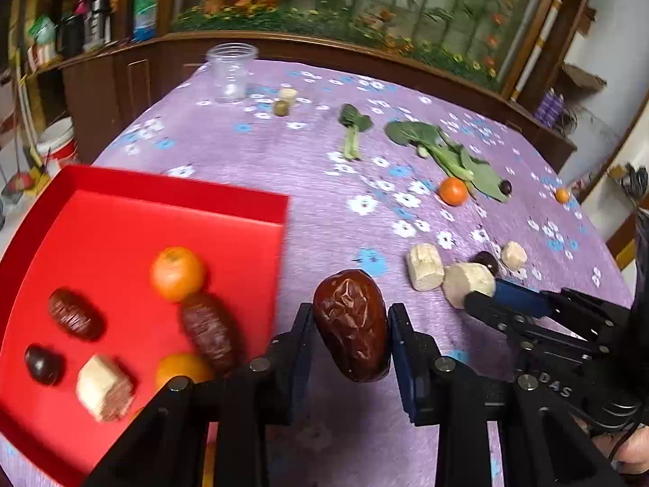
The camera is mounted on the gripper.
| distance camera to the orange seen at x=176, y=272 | 14.1cm. |
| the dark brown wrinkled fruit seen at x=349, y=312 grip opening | 2.7cm. |
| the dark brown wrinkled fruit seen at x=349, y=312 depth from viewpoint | 10.3cm. |
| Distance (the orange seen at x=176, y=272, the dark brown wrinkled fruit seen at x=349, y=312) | 11.1cm. |
